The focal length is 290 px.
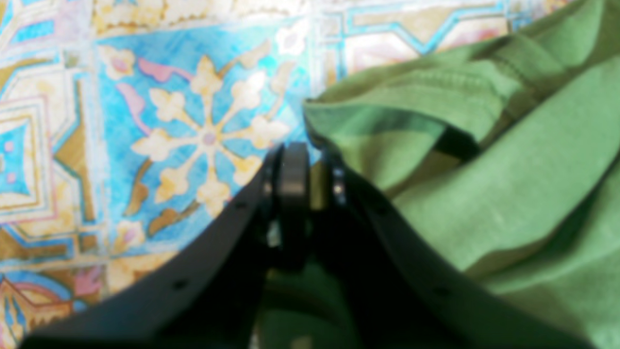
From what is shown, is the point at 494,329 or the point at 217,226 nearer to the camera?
the point at 494,329

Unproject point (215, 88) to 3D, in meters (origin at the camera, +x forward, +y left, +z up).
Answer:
(0.148, 0.048, 0.043)

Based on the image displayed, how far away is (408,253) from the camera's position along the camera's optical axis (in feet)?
0.221

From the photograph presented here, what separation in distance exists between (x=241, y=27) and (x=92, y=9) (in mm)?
75

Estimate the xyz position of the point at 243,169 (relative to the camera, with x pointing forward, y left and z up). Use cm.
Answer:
(14.9, 3.4, 0.2)

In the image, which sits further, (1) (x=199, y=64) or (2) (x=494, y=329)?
(1) (x=199, y=64)

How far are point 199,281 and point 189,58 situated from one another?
0.127 metres

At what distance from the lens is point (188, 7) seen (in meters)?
0.147

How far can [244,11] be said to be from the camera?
147 mm

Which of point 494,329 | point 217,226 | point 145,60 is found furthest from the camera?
point 145,60

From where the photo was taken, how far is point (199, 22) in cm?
14.7

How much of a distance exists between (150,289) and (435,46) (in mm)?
161

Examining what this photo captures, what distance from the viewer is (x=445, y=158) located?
0.132 meters

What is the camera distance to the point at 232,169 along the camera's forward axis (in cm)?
14.9

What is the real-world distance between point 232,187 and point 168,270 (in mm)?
90

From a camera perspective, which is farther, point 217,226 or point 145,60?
point 145,60

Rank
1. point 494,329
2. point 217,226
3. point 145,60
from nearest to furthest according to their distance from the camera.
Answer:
1. point 494,329
2. point 217,226
3. point 145,60

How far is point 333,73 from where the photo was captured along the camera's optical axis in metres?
0.149

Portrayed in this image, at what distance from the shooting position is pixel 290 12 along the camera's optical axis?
0.148m

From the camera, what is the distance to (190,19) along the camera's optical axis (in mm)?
147

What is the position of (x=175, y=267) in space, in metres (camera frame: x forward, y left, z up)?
(0.061, 0.029, -0.020)

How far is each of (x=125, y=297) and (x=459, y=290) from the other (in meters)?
0.063

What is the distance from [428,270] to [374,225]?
0.060ft
